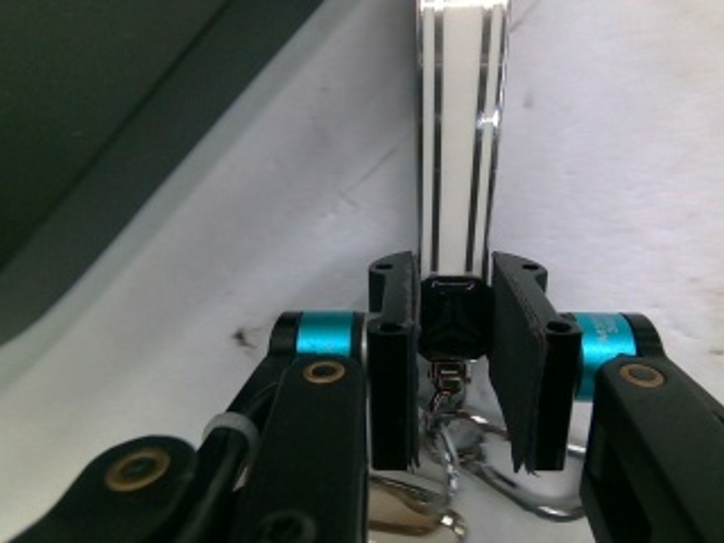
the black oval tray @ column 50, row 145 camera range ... 4.5in.
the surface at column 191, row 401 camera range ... 4.7in.
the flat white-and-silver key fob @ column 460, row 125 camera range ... 3.3in.
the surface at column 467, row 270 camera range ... 3.5in.
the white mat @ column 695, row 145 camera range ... 4.1in.
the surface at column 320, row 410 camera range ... 2.3in.
